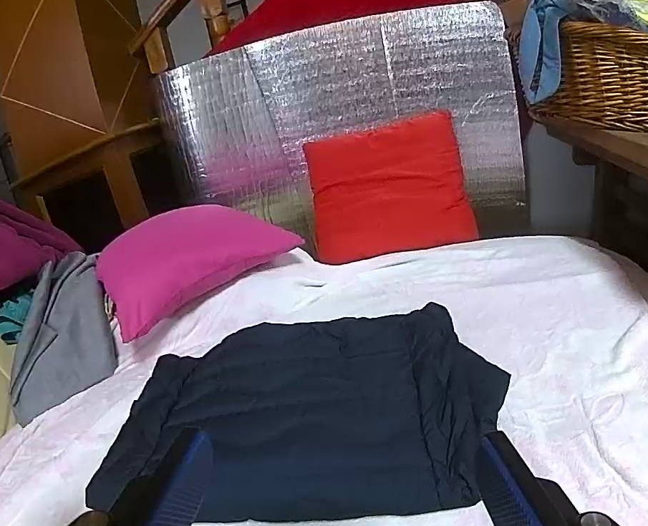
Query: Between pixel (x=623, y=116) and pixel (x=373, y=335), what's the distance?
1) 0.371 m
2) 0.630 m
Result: 2) 0.630 m
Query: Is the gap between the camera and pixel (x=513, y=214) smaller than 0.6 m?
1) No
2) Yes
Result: 1) No
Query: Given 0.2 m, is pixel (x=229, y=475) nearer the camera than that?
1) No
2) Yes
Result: 1) No
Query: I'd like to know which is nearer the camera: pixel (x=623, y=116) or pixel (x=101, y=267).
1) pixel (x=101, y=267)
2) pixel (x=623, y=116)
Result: 2) pixel (x=623, y=116)
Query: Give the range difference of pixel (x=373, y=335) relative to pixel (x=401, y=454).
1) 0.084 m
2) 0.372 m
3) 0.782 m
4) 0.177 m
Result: 4) 0.177 m
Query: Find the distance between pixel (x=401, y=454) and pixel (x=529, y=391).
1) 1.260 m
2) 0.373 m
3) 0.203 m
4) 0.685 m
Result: 3) 0.203 m
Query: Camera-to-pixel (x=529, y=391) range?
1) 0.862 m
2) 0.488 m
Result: 2) 0.488 m
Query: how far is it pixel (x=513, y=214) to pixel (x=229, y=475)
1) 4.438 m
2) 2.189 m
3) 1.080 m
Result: 3) 1.080 m
